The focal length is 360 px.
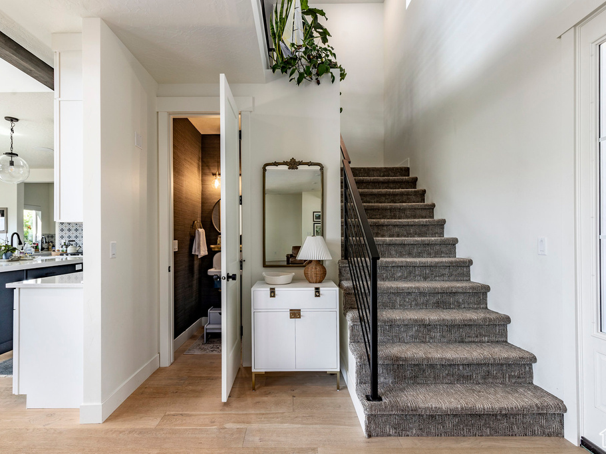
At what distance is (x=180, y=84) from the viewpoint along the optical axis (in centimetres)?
323

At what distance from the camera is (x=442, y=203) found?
355 centimetres

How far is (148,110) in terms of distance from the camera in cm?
302

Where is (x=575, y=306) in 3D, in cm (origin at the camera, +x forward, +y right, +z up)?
(197, 143, -42)

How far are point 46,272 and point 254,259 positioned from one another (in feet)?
8.59

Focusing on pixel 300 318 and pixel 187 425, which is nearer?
pixel 187 425

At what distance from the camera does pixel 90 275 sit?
2.20 m

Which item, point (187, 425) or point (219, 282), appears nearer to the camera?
point (187, 425)

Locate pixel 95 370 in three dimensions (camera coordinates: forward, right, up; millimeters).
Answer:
(2186, -1283, -888)

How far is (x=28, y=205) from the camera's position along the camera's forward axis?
719 centimetres

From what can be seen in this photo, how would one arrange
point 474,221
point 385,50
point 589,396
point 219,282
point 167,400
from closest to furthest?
point 589,396 < point 167,400 < point 474,221 < point 219,282 < point 385,50

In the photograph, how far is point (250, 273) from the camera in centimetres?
324

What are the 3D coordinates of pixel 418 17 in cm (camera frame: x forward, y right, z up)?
(418, 130, 238)

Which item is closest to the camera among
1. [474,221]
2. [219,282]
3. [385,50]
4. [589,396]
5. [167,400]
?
[589,396]

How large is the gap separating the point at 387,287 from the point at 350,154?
3.34 meters

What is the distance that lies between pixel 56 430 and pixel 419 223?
124 inches

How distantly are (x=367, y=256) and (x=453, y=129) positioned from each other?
154cm

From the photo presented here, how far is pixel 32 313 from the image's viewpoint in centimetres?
234

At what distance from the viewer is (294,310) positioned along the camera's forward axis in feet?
8.87

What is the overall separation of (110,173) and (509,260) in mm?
2732

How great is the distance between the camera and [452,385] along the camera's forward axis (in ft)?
7.42

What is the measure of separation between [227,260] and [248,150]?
1.16m

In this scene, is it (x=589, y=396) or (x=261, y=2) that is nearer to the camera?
(x=589, y=396)
